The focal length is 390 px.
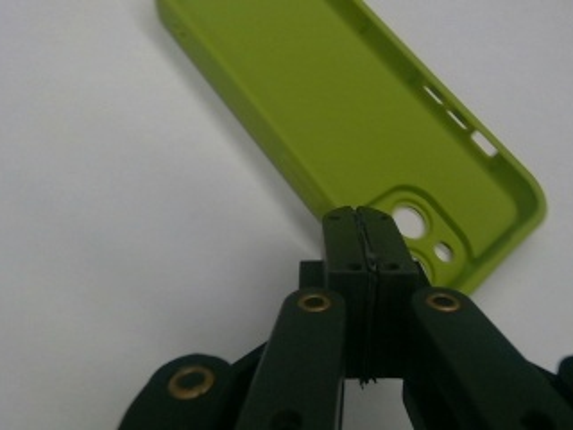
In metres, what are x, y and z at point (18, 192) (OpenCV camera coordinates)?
(-0.070, -0.006, 0.109)

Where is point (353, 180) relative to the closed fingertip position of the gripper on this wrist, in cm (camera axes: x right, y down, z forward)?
(0.3, -1.7, 1.0)

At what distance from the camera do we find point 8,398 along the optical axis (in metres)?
0.09

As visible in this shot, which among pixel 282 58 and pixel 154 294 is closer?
pixel 154 294

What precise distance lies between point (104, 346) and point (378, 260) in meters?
0.07

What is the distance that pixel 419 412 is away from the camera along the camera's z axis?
0.07 m

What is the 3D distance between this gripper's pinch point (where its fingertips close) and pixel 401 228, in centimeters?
1.7

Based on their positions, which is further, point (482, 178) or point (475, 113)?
point (475, 113)

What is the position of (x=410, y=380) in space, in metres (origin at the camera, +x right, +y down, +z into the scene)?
(0.023, 0.031, 0.070)

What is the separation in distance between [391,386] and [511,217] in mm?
83

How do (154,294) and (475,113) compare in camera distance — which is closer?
(154,294)

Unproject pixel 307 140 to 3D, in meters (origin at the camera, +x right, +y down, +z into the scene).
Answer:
(0.007, -0.024, 0.126)

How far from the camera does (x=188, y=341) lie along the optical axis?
0.10 metres

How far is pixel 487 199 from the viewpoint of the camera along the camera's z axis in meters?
0.14

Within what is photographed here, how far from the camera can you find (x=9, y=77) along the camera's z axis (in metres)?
0.12

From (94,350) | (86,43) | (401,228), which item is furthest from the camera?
(86,43)

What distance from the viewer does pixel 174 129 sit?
0.13 meters

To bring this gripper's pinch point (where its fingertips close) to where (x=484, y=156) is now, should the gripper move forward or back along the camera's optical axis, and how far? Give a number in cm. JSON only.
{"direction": "forward", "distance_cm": 3.4}

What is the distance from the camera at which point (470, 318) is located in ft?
0.21

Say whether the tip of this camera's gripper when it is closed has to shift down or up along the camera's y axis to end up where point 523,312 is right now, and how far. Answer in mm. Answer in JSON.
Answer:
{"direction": "down", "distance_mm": 26}

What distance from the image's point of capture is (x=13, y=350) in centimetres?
9.3

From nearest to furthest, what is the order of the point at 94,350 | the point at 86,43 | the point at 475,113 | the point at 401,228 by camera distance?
the point at 94,350 → the point at 401,228 → the point at 86,43 → the point at 475,113

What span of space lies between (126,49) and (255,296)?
0.318ft

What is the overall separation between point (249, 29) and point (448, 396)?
14.2 centimetres

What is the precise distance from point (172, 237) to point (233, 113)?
0.05 metres

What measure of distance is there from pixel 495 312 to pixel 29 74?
163mm

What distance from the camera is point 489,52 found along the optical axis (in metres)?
0.19
